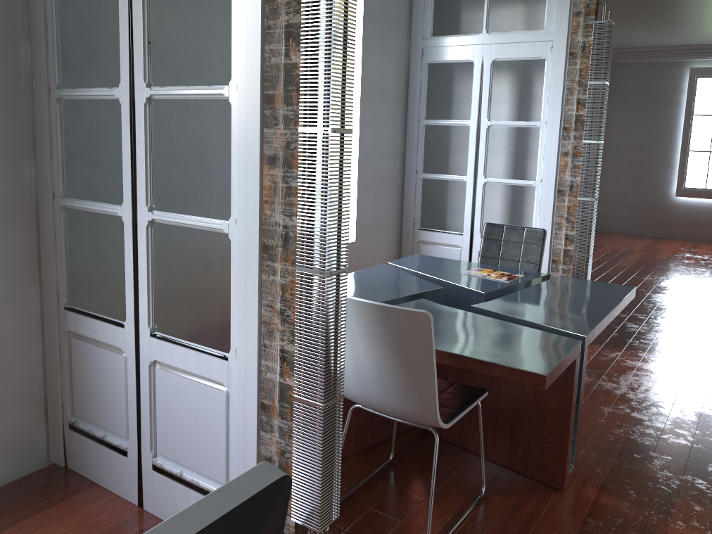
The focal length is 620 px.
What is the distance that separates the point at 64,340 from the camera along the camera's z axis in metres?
2.65

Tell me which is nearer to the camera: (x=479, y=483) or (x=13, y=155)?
(x=13, y=155)

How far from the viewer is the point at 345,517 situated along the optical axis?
2.49 metres

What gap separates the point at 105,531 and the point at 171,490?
27 cm

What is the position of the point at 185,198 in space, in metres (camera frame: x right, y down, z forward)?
(-0.58, -0.24, 2.12)

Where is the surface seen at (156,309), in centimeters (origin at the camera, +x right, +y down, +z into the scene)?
(-73, 16, 230)

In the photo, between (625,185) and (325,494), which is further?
(625,185)

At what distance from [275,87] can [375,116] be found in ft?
9.77

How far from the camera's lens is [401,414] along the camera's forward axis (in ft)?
7.43

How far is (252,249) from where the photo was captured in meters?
1.95

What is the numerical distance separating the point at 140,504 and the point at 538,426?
5.49 feet

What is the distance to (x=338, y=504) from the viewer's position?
78.0 inches

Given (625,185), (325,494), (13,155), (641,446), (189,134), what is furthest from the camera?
(625,185)

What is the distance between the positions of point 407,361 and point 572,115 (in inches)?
114

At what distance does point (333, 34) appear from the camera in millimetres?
1615

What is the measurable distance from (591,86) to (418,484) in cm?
292

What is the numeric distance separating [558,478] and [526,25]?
3462mm

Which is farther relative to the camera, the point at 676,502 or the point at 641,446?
the point at 641,446

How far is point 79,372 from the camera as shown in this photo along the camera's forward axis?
2.64 meters

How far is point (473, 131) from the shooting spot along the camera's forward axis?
4744 mm

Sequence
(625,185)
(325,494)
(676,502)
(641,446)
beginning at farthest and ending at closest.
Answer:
(625,185), (641,446), (676,502), (325,494)

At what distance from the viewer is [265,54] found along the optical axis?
1.78m

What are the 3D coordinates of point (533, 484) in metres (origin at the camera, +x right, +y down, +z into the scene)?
(0.77, 0.94, 2.77)
